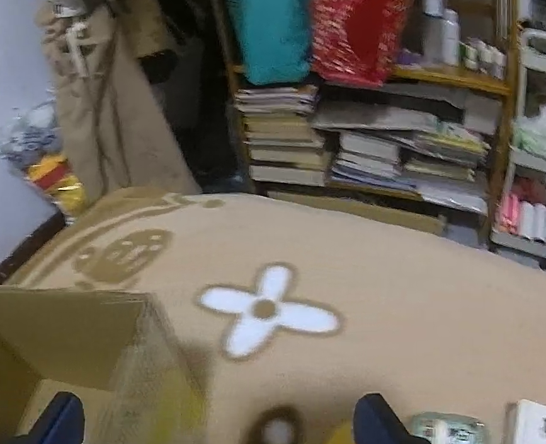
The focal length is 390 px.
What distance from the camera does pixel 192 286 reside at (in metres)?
0.318

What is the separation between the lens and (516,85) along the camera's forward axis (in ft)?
2.244

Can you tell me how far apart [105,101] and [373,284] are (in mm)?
849

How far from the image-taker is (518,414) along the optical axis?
185 mm

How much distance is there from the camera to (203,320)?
284mm

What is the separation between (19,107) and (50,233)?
429mm

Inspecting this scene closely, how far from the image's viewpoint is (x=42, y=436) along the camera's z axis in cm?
6.9

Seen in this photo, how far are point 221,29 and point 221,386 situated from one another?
85.2cm

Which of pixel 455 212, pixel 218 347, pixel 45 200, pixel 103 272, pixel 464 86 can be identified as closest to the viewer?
pixel 218 347

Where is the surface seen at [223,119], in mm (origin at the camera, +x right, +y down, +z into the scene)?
(-130, -289, 1058)

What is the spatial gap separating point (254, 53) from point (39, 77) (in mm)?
672

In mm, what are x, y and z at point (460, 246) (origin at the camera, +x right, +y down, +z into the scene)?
(180, 17, 342)

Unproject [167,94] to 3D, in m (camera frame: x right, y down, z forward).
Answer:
(-0.276, -0.359, 1.007)

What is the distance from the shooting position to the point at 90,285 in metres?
0.344

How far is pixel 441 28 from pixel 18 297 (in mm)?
945

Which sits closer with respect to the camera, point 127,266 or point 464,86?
point 127,266

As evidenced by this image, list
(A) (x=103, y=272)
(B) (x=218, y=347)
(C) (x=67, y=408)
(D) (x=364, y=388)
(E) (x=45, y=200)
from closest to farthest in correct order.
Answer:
(C) (x=67, y=408), (D) (x=364, y=388), (B) (x=218, y=347), (A) (x=103, y=272), (E) (x=45, y=200)

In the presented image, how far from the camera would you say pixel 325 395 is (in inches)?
8.83

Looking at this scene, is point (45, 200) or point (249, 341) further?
point (45, 200)

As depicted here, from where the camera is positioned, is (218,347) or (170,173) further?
(170,173)

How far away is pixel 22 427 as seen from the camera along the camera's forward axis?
0.677 ft

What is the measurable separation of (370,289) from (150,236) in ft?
0.774

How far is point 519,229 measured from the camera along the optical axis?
2.803 ft
